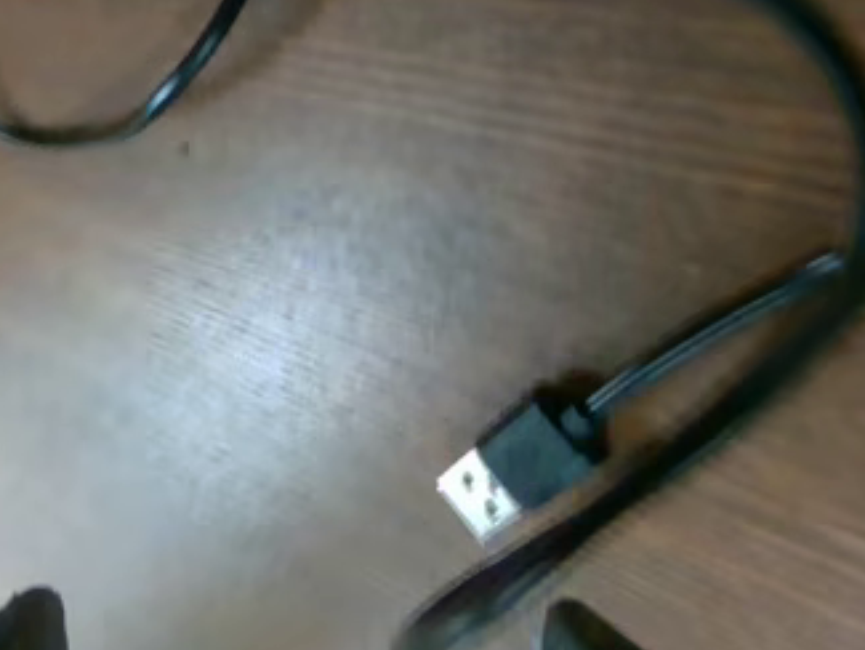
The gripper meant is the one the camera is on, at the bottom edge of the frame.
Query: how far ahead of the gripper tips is the small connector located at [538, 454] along its axis
Result: 0.038 metres
Query: Should the TCP slide left or right to align with the small connector located at [538, 454]?
Result: Right
